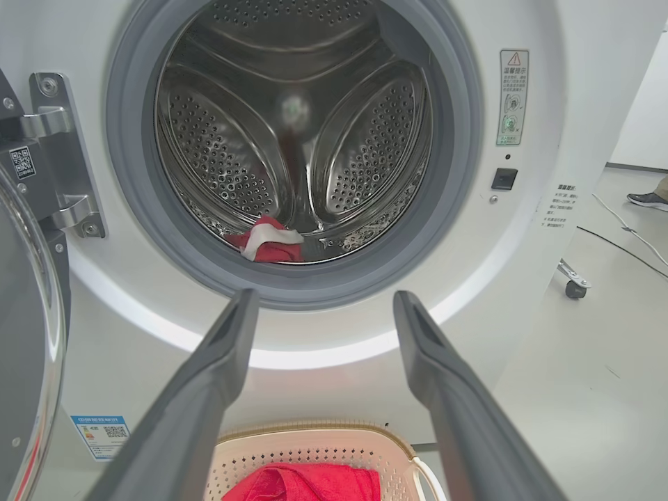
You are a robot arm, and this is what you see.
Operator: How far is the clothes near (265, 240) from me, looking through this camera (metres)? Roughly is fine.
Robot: 0.38
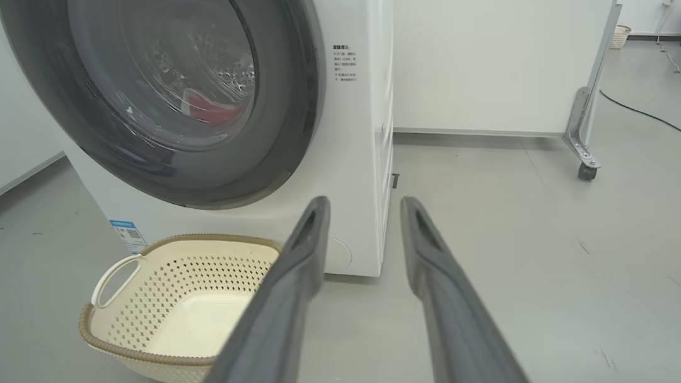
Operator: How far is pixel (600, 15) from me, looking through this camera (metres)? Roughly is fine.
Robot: 0.72
